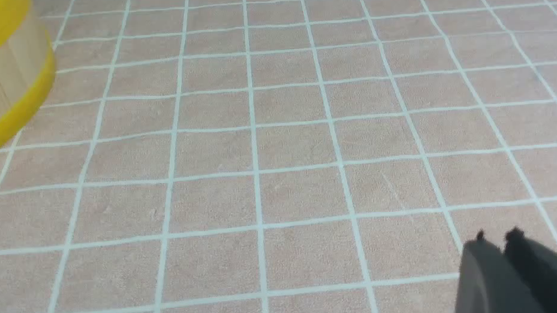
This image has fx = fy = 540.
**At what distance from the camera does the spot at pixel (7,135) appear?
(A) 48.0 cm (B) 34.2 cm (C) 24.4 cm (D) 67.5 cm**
(B)

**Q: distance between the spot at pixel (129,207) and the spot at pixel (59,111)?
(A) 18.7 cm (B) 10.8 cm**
(B)

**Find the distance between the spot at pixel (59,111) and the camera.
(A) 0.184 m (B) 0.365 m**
(B)

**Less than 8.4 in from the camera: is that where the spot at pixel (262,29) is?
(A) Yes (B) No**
(B)

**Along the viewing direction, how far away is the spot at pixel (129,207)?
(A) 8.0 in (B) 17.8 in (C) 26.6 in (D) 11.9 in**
(D)

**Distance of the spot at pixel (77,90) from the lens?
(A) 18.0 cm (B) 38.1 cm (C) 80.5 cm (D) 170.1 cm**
(B)

